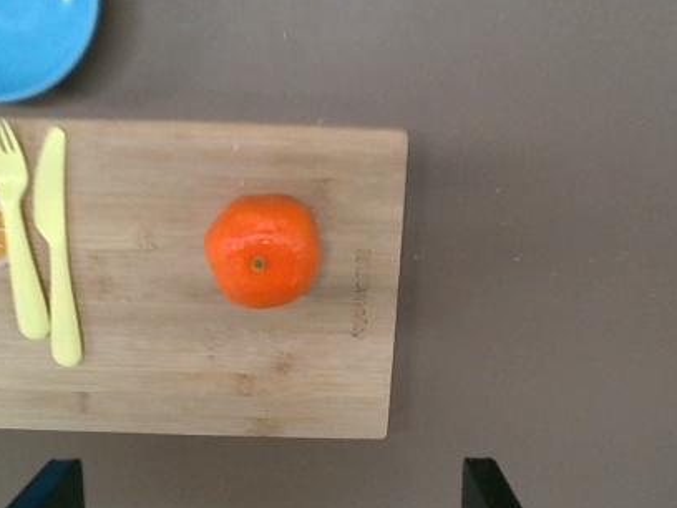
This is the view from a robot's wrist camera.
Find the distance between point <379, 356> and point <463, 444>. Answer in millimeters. ~112 millimeters
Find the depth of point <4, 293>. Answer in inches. Looks like 17.8 inches.
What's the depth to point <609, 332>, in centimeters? Approximately 50.0 centimeters.
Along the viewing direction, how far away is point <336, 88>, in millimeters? The camera is 434 millimeters from point <336, 88>.
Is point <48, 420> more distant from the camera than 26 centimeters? Yes.
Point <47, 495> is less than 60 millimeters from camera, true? No.
